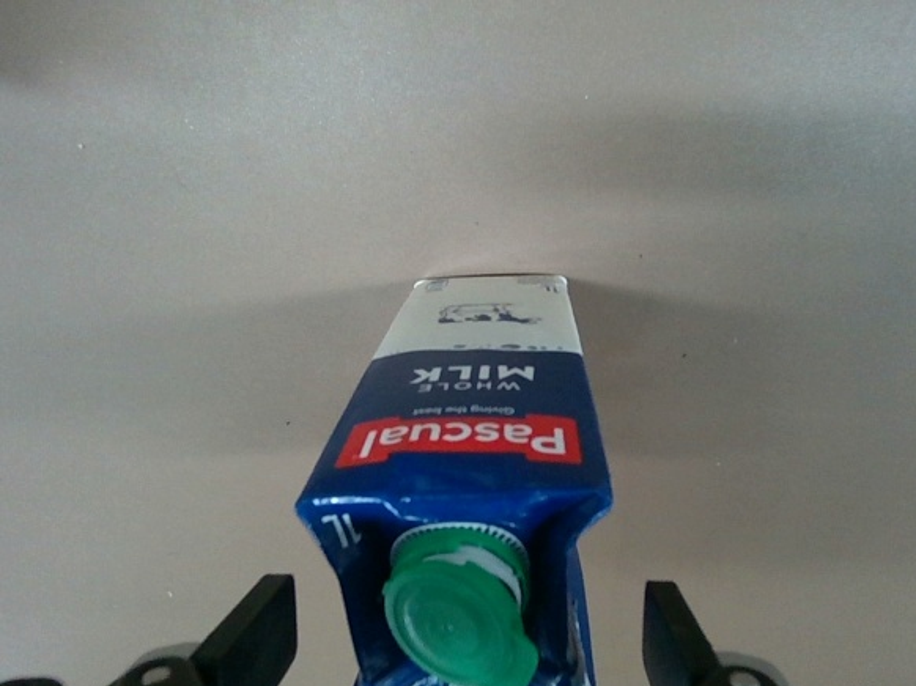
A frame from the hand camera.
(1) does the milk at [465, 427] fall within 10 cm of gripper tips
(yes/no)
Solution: Yes.
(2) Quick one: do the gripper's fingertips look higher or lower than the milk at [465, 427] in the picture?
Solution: Lower.
